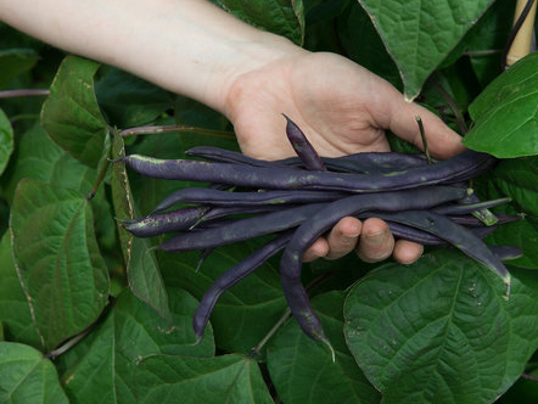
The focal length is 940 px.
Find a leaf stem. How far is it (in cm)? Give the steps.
Location: (173, 130)
Endpoints: (121, 130), (234, 134)
Size in pixels = √((234 − 121)² + (134 − 130)²) = 113 px
Real size ≈ 5.8 cm
Depth = focal length × real size / size in pixels = 940 × 5.8 / 113 = 48.2 cm
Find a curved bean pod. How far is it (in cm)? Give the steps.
Location: (312, 179)
Endpoints: (125, 161), (487, 168)
Size in pixels = √((487 − 125)² + (168 − 161)²) = 362 px
Real size ≈ 15.5 cm
Depth = focal length × real size / size in pixels = 940 × 15.5 / 362 = 40.2 cm
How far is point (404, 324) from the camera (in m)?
0.430
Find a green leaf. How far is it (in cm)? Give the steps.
Location: (136, 246)
Endpoints: (115, 132), (163, 316)
Size in pixels = √((163 − 115)² + (316 − 132)²) = 190 px
Real size ≈ 9.0 cm
Depth = focal length × real size / size in pixels = 940 × 9.0 / 190 = 44.5 cm
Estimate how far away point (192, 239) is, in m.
0.407
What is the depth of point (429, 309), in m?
0.431
